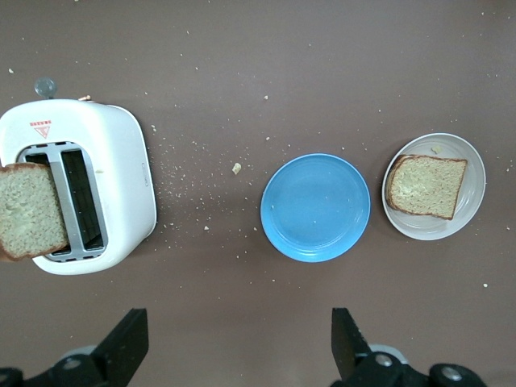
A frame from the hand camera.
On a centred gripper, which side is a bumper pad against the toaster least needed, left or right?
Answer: right
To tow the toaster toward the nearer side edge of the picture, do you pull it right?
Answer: no
